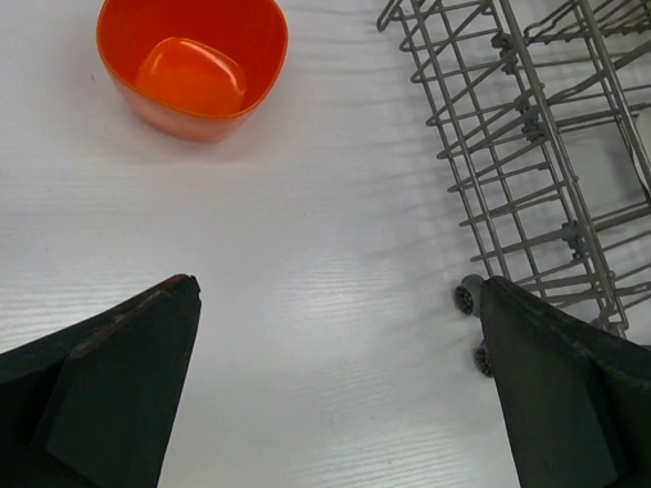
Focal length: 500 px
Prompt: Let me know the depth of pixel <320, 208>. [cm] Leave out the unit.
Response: 39.8

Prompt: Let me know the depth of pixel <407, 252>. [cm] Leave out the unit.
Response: 41.2

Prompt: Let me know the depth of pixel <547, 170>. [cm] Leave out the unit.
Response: 45.8

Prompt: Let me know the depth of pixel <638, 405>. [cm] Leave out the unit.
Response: 6.4

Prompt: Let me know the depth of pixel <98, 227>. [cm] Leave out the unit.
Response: 34.9

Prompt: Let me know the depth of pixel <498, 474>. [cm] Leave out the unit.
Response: 39.8

